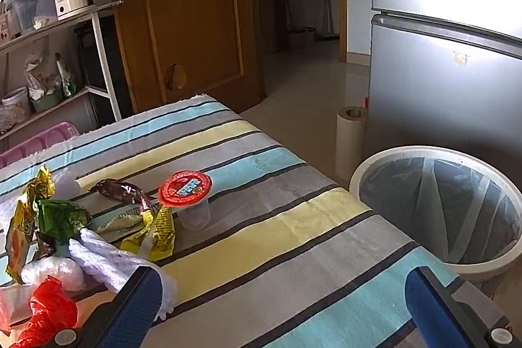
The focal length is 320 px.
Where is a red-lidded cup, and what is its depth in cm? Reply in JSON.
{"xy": [186, 189], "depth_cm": 25.6}
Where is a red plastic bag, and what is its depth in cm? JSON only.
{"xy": [54, 309], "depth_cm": 15.8}
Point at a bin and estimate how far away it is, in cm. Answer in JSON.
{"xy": [450, 201], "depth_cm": 45.9}
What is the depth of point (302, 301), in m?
0.209
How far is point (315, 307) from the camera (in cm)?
20.3
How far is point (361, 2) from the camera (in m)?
2.221
